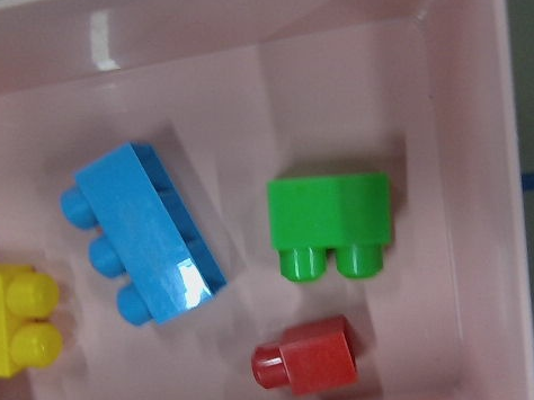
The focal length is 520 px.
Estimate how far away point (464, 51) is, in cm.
22.6
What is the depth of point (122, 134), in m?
0.303
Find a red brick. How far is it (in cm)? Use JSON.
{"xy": [306, 357], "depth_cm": 29.3}
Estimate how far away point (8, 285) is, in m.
0.305
